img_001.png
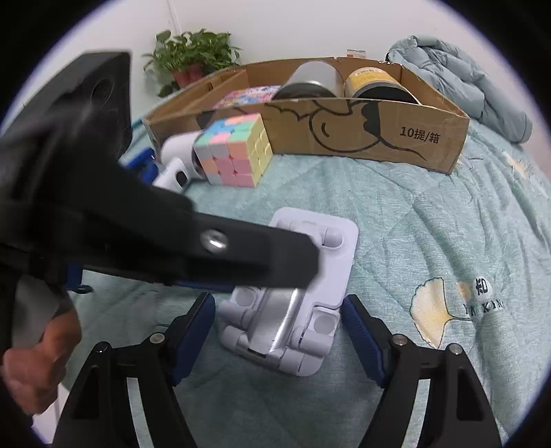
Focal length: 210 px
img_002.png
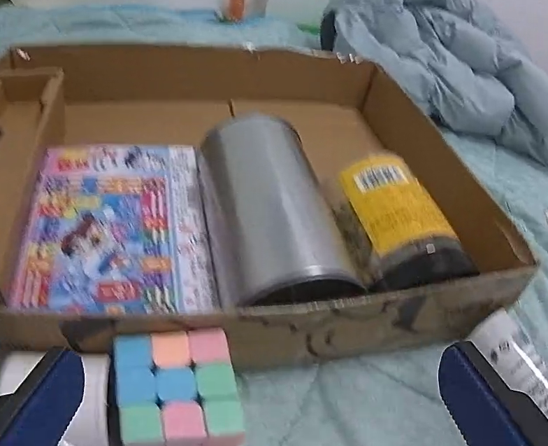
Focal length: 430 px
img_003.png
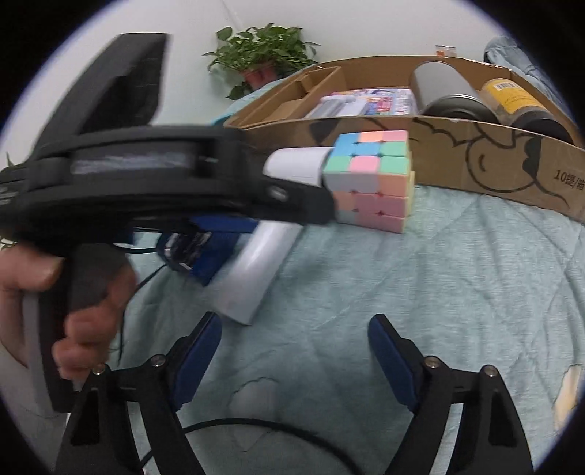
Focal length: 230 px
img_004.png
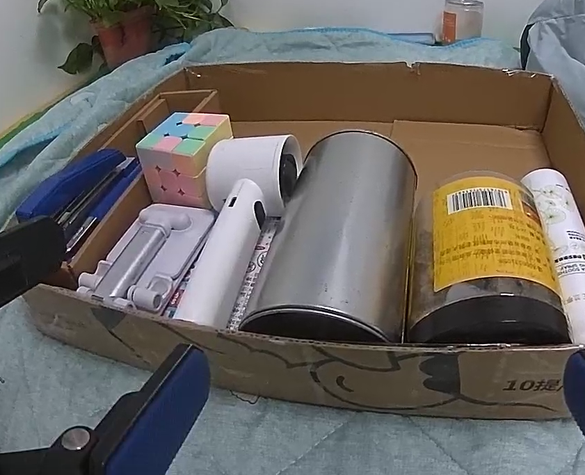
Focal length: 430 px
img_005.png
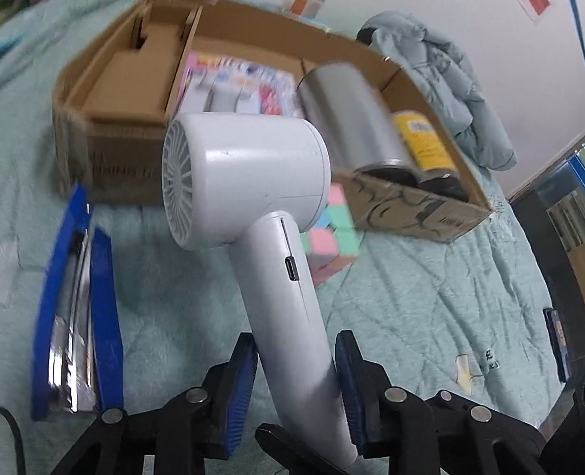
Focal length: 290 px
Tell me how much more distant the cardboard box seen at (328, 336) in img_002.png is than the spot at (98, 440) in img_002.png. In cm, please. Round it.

7

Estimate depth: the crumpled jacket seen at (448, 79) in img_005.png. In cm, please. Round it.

53

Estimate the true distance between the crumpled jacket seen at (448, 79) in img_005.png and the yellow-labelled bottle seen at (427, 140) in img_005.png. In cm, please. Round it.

43

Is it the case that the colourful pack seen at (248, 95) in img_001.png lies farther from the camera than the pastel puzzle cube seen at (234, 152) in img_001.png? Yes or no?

yes

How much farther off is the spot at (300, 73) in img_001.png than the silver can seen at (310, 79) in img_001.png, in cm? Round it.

4

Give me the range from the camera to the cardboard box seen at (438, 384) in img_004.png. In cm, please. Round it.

19

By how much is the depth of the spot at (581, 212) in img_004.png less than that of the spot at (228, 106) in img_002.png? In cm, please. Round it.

22

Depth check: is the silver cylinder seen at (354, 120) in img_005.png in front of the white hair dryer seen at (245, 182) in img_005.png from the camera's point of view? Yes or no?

no

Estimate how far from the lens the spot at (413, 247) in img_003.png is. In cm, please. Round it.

15

